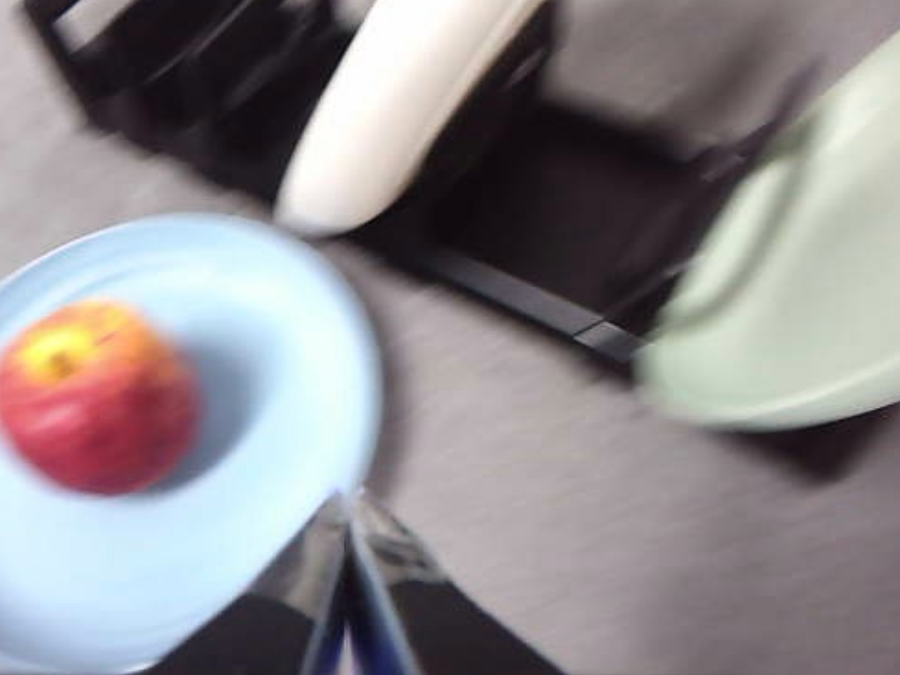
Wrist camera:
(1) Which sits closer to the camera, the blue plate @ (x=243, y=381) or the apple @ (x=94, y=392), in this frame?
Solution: The apple.
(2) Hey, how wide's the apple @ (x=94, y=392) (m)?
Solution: 0.076 m.
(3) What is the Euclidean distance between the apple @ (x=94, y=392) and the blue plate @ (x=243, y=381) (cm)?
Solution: 8.4 cm.
